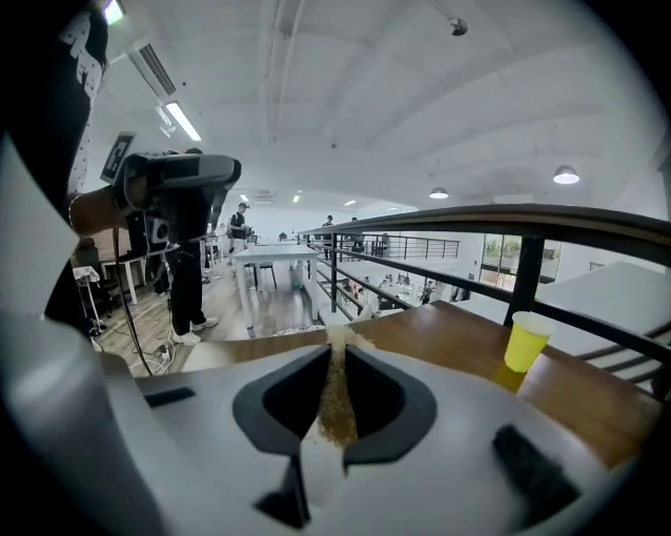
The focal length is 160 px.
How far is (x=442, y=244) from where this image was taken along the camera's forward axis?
21.127ft

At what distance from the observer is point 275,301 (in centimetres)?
233.9

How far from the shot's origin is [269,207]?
6.365 m

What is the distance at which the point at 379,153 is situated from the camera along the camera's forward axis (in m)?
4.045

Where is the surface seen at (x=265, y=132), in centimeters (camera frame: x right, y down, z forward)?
(-168.2, -321.9, 291.4)

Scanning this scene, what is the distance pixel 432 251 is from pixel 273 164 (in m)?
6.963

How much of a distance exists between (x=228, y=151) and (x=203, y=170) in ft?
16.220

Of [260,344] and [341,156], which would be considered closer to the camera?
[260,344]

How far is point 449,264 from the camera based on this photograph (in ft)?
22.318

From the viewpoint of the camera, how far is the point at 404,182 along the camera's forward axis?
462.5 cm

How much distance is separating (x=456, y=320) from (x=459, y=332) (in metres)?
0.059

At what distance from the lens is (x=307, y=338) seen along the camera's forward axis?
27.4 centimetres

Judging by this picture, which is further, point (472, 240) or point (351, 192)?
point (472, 240)

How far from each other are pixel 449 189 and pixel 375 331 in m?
7.200

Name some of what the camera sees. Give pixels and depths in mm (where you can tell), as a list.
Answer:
- tan sponge (336,404)
- yellow cup (524,342)
- railing (503,219)
- table (442,335): 264 mm

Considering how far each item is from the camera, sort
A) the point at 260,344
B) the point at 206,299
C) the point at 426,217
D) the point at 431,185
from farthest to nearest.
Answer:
1. the point at 431,185
2. the point at 206,299
3. the point at 426,217
4. the point at 260,344

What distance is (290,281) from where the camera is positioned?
313.0 centimetres

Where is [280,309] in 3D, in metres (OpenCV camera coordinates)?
(-0.765, 0.576, 2.093)
